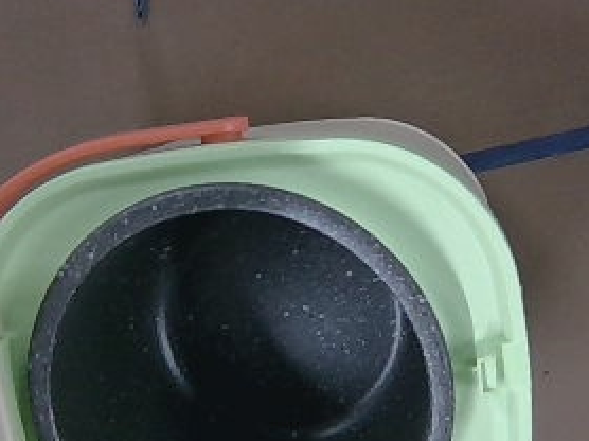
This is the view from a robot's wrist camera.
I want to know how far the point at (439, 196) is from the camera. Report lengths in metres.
It's roughly 0.299 m from the lens.
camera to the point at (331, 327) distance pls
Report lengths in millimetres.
It's roughly 420 mm from the lens.
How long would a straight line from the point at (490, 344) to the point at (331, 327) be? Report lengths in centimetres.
It's about 12.1 cm.
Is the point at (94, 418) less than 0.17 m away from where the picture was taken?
no
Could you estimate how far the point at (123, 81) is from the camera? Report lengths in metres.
Roughly 0.479 m from the viewpoint.
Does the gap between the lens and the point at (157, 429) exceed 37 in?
no
